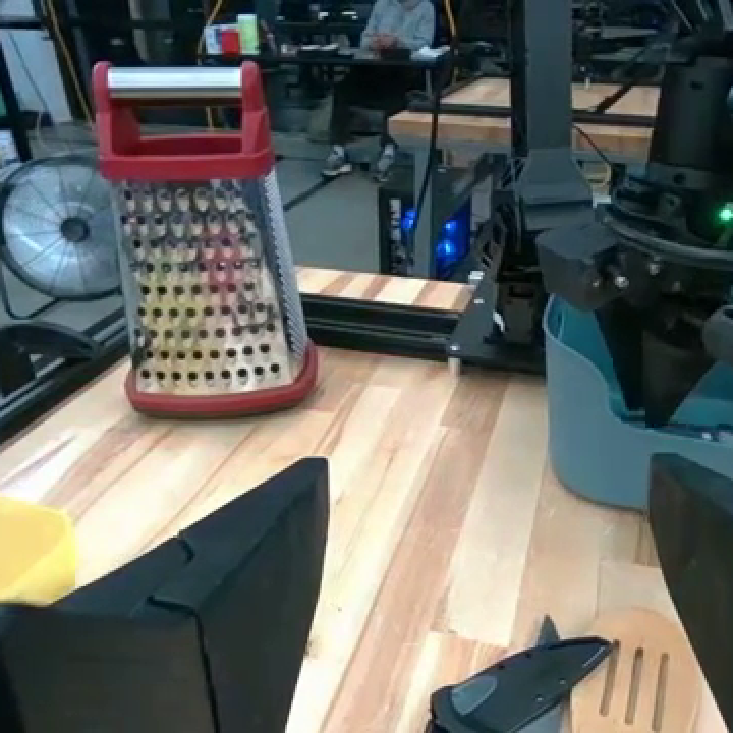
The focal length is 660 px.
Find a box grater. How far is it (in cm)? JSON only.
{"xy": [222, 353], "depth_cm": 51.5}
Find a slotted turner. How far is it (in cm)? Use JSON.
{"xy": [640, 695], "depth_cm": 33.0}
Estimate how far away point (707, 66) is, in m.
0.326
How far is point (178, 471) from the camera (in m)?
0.479
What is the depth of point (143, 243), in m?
0.477
